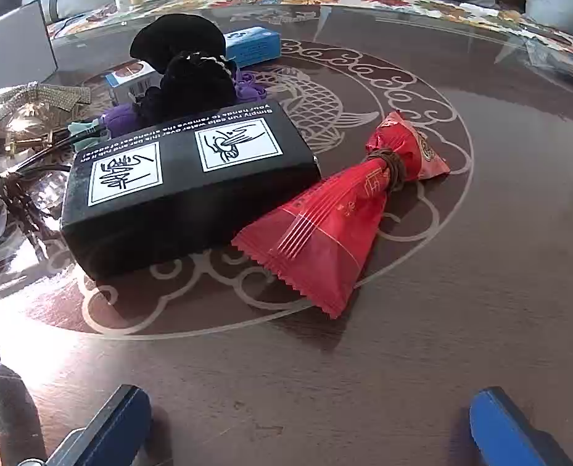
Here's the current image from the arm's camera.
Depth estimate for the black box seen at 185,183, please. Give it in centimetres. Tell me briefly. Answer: Maybe 13.5 cm.
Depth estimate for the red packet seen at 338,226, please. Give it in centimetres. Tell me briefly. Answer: Maybe 12.7 cm.
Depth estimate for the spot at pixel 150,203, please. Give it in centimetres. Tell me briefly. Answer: Maybe 13.1 cm.
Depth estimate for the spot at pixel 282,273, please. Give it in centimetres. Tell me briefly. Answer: Maybe 12.3 cm.
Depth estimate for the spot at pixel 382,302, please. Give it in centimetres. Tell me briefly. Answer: Maybe 13.4 cm.
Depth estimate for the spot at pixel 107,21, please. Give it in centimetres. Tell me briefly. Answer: Maybe 88.7 cm.
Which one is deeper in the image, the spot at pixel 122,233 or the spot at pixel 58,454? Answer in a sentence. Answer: The spot at pixel 122,233 lies farther out.
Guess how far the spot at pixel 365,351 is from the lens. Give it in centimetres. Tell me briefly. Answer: Looks like 12.1 cm.
